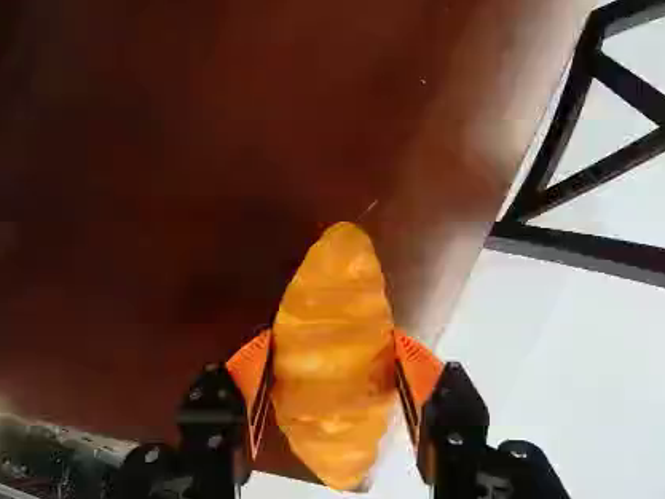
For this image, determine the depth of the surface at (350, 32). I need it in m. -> 0.215 m
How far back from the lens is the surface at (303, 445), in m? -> 0.170 m
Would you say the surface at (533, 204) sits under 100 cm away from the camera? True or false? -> true
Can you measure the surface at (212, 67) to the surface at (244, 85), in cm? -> 1.7 cm
